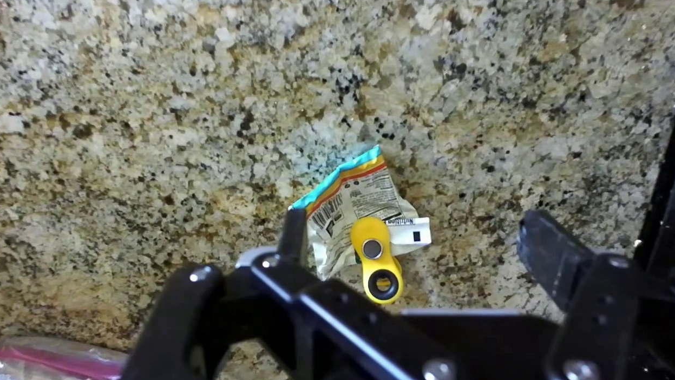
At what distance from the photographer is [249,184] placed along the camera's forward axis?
1.082ft

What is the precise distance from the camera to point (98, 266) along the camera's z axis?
360mm

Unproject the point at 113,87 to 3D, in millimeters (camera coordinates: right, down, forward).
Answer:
(-166, -76, 298)

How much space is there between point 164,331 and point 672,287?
134mm

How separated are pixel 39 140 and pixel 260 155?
171mm

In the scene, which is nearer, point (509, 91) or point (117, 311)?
point (509, 91)

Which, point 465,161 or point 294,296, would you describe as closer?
point 294,296

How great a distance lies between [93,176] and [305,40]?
20.3 centimetres

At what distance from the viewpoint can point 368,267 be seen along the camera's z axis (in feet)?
1.098

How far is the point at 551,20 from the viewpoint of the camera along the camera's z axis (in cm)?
28.2

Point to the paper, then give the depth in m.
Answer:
[372,197], 0.330 m

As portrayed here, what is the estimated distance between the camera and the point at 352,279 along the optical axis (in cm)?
37.1

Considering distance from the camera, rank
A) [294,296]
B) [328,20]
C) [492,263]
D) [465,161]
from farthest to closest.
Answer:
[492,263] > [465,161] > [328,20] > [294,296]

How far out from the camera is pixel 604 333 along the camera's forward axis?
8.0 cm

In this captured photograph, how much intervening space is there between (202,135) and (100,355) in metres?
0.244

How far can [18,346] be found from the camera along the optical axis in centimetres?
36.5

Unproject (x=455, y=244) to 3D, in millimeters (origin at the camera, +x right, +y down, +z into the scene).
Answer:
(106, 49, 355)

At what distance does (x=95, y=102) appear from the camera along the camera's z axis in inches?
11.88
